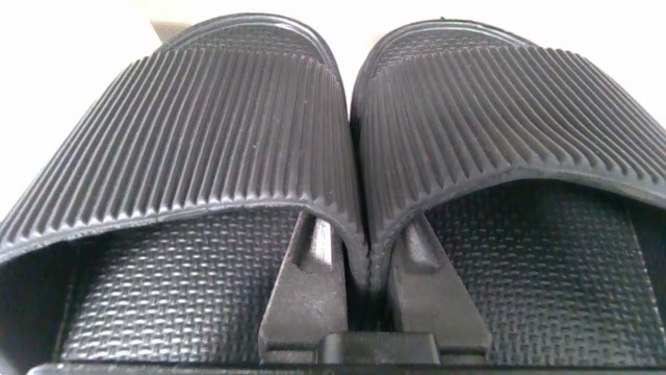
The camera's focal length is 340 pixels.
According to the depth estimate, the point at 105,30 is 176 mm from the camera.
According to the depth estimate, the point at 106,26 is 174 mm from the camera.
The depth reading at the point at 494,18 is 247 mm.
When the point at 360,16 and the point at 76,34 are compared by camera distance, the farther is the point at 360,16.
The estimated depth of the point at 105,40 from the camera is 181 mm.
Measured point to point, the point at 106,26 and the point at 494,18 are 249 mm apart.
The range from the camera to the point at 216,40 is 143 mm.
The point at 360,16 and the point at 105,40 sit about 166 mm from each other.
